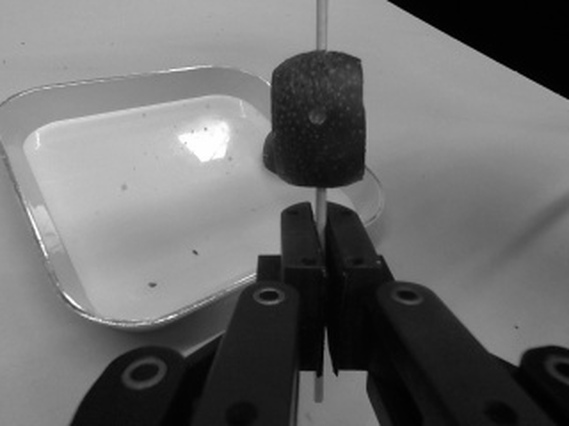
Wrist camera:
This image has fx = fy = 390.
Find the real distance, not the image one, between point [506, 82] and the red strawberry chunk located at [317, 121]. Close to 0.398 m.
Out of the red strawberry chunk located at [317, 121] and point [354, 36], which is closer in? That's the red strawberry chunk located at [317, 121].
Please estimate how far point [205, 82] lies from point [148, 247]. roughly 0.131 m
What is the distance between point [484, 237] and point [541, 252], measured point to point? Estimated: 0.033 m.
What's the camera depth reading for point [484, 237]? Somewhere near 0.214 m.
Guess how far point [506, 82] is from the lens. About 0.391 m.
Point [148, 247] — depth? 0.159 m from the camera.
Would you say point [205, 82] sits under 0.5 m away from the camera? Yes.
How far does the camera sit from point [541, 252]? The camera is 0.214 m from point [541, 252].
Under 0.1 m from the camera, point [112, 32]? No.
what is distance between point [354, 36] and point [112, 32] Roughly 0.234 m.
